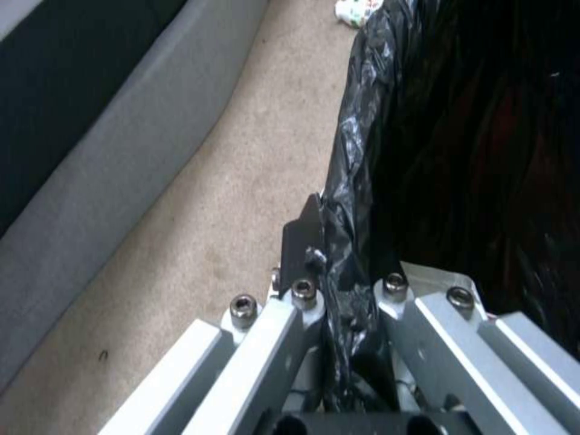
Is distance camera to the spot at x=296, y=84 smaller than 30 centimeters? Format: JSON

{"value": false}

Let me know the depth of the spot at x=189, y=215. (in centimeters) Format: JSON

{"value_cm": 61.6}

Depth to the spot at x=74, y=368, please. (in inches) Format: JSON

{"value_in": 21.2}

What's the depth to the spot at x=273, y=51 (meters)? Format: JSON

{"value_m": 0.818}

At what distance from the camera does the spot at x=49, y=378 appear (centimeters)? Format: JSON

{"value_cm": 54.4}

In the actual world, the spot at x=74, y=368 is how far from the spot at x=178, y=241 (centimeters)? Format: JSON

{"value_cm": 24.8}

